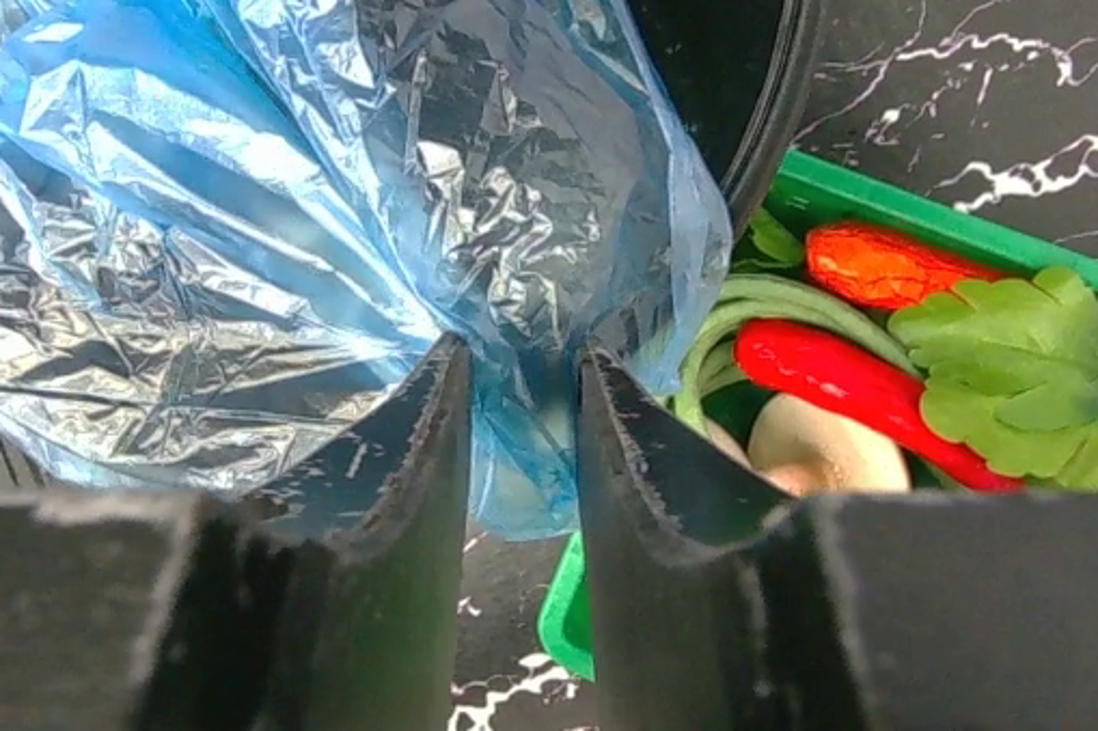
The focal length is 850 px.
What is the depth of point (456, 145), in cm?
14.3
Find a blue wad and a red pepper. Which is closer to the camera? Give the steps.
Blue wad: at (246, 76), depth ≈ 16.9 cm
Red pepper: at (801, 361), depth ≈ 35.7 cm
Comparison: 16.9 < 35.7
Closer: blue wad
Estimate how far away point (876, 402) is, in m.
0.346
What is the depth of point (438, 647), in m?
0.106
